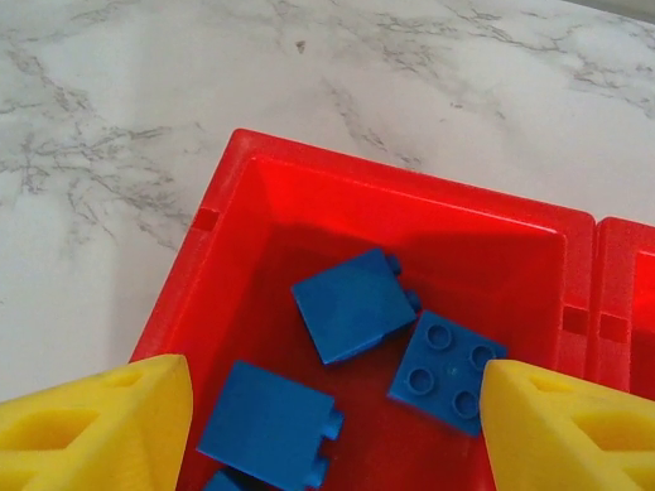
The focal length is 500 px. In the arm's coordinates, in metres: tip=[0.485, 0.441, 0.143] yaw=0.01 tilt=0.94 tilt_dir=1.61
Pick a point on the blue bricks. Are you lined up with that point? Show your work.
Blue bricks: pixel (439, 362)
Spot straight below the gripper: (346, 422)
Gap right in the image ≈ 0.032 m
Gap up in the image ≈ 0.018 m
Image right, in the arm's axes = (cos(yaw), sin(yaw)) = (cos(0.01), sin(0.01)) = (1.000, 0.010)
Image up, in the arm's axes = (-sin(yaw), cos(yaw)) = (-0.010, 1.000)
Move = gap right · image right + gap up · image up = 0.032 · (1.000, 0.010) + 0.018 · (-0.010, 1.000) = (0.032, 0.018) m
Goal = tip + move = (0.485, 0.441) + (0.032, 0.018) = (0.517, 0.459) m
Distance to move = √(0.032² + 0.018²) = 0.037 m
Lined up (within 0.02 m)? 0.037 ≥ 0.02, so no
